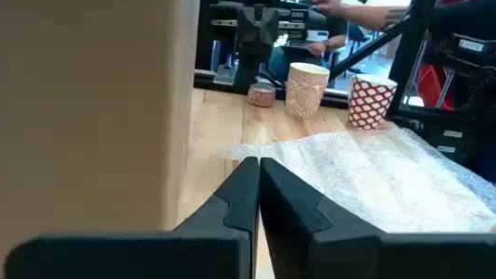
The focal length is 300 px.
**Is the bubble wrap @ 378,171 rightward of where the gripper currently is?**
Yes

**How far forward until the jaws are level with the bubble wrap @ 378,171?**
12.7 inches

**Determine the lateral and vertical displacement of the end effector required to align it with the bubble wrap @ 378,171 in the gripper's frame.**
Right: 8.6 inches, down: 7.1 inches

